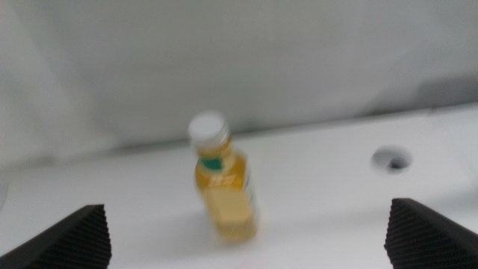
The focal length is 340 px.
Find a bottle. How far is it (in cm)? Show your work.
Position in the image: (222, 182)
Opposite edges: (195, 181), (247, 171)
Span in pixels = sqrt((247 - 195)**2 + (181 - 171)**2) = 53 px
Actual span ~ 5.7 cm
Distance = focal length * actual span / span in pixels = 340 * 5.7 / 53 = 36.6 cm
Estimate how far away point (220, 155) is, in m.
0.330
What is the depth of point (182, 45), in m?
0.490
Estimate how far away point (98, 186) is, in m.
0.571
